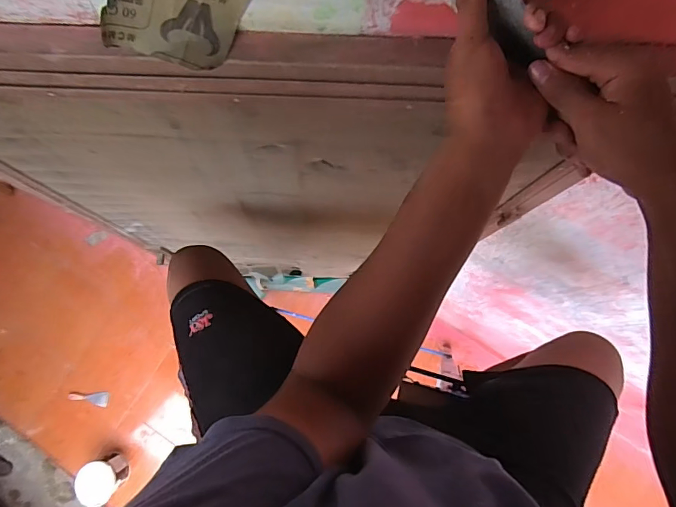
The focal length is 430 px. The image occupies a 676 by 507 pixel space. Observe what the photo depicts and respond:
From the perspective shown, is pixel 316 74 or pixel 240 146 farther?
pixel 240 146

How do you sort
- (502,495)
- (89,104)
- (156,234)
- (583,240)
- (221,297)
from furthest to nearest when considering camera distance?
(156,234)
(583,240)
(221,297)
(89,104)
(502,495)

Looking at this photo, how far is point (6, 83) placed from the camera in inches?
16.99

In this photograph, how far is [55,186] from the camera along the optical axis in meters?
0.762

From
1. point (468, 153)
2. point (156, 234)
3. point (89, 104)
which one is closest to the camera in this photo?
point (468, 153)

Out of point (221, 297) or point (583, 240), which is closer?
point (221, 297)

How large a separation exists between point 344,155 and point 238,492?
47.0 centimetres

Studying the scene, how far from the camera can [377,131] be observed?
0.525 m

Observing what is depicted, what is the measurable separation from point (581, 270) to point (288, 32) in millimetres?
840

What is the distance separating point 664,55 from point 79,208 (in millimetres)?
1003

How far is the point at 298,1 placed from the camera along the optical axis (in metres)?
0.360

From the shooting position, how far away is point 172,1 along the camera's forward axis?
352 mm

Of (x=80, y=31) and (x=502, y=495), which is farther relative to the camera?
(x=80, y=31)

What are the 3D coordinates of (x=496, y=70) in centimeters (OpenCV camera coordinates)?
(11.4, -13.4, 31.4)

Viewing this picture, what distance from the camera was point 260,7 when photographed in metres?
0.364

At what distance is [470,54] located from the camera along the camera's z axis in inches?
12.16

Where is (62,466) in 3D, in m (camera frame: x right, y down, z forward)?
(-1.373, 1.048, 2.079)

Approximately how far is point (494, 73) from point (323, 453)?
0.297 m

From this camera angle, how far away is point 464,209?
0.334m

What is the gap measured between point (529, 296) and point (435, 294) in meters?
1.060

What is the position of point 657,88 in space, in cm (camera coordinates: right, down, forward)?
(20.4, -10.7, 28.4)

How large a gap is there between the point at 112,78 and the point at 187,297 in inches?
13.78

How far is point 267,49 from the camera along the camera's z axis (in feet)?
1.283
